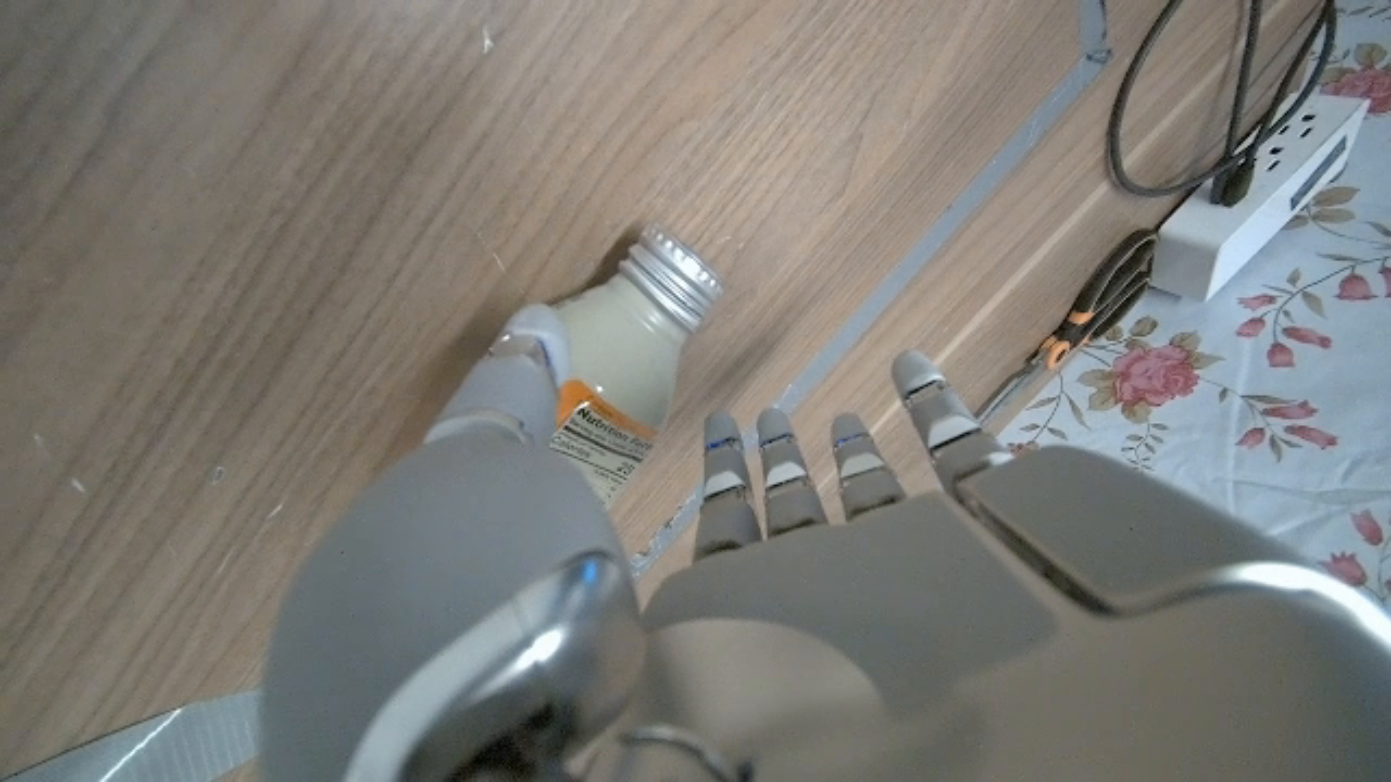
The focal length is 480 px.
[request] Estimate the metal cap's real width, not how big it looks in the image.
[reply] 2.1cm
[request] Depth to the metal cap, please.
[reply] 17.3cm
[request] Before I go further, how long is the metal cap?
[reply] 3.5cm
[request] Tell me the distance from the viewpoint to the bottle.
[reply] 17.6cm
